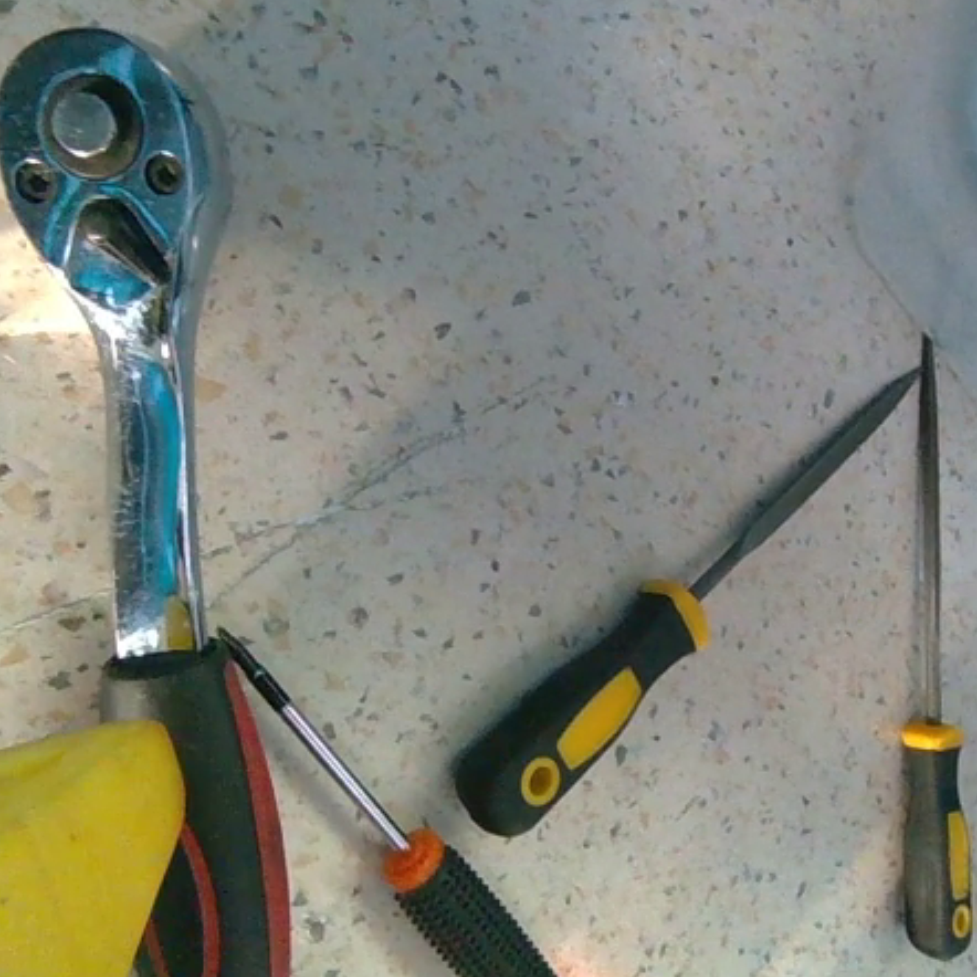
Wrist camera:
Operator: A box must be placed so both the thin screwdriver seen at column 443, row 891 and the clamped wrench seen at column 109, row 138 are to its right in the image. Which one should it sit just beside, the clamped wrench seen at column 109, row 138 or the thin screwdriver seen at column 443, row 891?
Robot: the clamped wrench
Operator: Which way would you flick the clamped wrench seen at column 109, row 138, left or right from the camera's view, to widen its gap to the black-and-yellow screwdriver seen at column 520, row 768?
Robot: left
